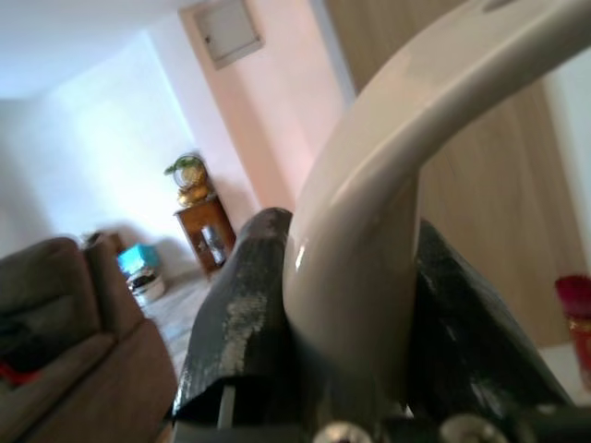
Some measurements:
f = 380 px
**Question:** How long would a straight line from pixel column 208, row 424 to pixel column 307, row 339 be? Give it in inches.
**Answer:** about 1.3 in

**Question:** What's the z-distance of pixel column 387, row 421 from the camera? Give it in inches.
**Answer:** about 3.2 in

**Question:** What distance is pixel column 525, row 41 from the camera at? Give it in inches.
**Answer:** about 2.7 in

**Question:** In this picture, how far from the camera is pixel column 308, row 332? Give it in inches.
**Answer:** about 2.7 in

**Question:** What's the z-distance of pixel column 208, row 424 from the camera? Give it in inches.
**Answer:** about 3.2 in

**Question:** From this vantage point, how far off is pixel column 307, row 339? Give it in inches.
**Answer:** about 2.8 in

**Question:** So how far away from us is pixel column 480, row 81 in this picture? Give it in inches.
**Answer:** about 2.9 in

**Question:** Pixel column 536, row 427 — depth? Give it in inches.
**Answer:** about 2.9 in

